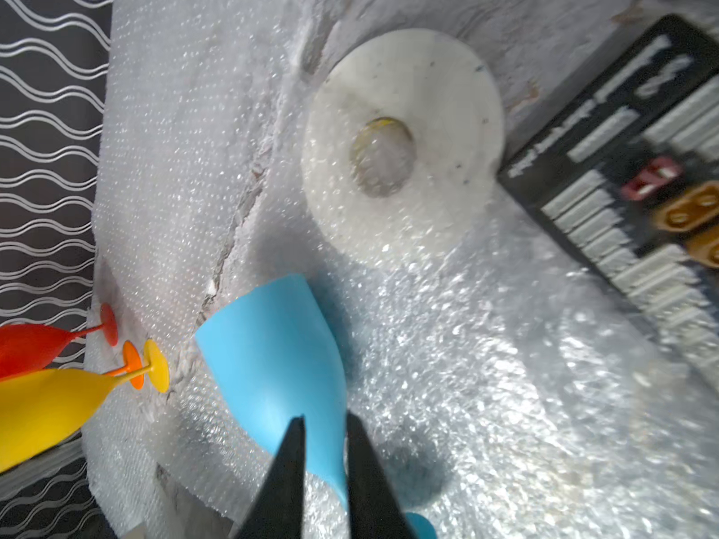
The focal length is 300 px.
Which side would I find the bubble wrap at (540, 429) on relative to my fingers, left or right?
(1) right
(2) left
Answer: (1)
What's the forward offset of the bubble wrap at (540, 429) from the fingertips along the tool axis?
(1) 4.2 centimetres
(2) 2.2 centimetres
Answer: (1)
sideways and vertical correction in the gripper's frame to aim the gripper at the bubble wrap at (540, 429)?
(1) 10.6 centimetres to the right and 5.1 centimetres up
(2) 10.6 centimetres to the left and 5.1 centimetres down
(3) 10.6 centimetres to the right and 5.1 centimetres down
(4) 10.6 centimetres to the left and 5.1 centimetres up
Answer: (3)
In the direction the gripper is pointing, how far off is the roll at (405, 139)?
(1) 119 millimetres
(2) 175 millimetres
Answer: (1)
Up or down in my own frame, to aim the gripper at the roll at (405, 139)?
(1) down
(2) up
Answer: (2)
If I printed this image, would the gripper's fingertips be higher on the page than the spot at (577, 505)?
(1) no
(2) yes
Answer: (2)
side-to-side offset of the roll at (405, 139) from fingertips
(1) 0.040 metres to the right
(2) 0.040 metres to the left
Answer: (1)
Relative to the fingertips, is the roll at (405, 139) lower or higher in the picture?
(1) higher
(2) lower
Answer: (1)
